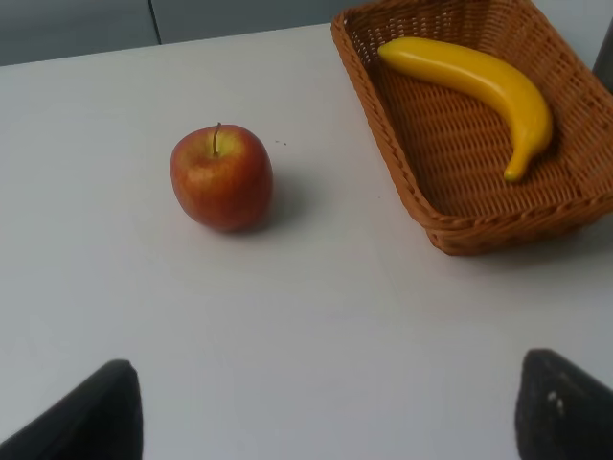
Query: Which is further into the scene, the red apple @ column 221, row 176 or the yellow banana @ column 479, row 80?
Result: yellow banana
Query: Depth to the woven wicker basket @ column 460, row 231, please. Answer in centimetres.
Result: 38.0
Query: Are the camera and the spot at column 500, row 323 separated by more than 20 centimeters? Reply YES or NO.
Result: YES
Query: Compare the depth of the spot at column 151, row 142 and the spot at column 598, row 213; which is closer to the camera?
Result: spot at column 598, row 213
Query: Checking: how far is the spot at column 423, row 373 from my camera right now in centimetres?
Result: 38.6
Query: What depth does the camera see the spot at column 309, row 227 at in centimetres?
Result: 46.6
